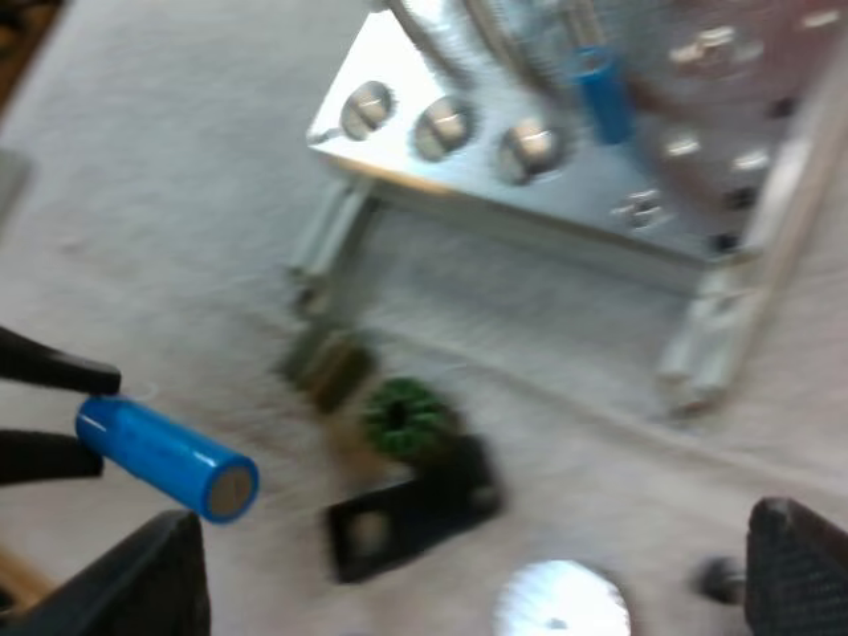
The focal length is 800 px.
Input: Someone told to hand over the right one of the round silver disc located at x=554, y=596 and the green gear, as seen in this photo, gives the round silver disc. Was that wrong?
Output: No.
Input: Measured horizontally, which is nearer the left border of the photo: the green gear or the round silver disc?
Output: The green gear.
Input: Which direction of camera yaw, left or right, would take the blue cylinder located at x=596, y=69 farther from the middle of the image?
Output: Left.
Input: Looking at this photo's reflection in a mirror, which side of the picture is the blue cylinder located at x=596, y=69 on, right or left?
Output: Left.
